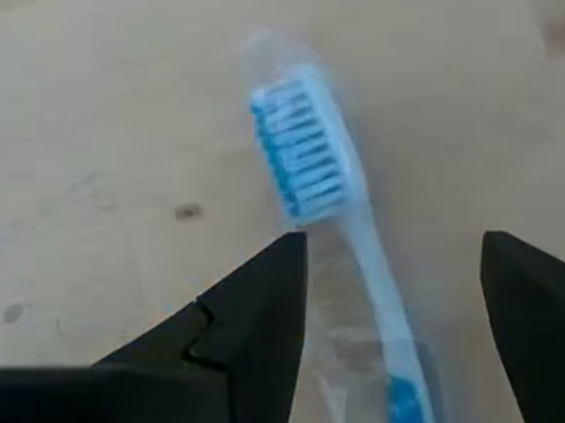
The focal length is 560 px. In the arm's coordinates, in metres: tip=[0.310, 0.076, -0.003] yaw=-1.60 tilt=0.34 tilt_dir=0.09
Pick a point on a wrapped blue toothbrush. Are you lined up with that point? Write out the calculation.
Wrapped blue toothbrush: at (364, 237)
Going straight down, the gripper lands at: (390, 244)
Offset right in the image: about -0.005 m
Offset up in the image: about 0.001 m
Image right, in the arm's axes = (cos(yaw), sin(yaw)) = (cos(-1.60), sin(-1.60)) = (-0.029, -1.000)
Image up, in the arm's axes = (-sin(yaw), cos(yaw)) = (1.000, -0.029)
Move = offset right * image right + offset up * image up = -0.005 * (-0.029, -1.000) + 0.001 * (1.000, -0.029) = (0.001, 0.005) m
Target = tip + move = (0.310, 0.076) + (0.001, 0.005) = (0.311, 0.081) m
Length of the move = sqrt(0.001^2 + 0.005^2) = 0.005 m
Lined up (within 0.02 m)? 0.005 < 0.02, so yes
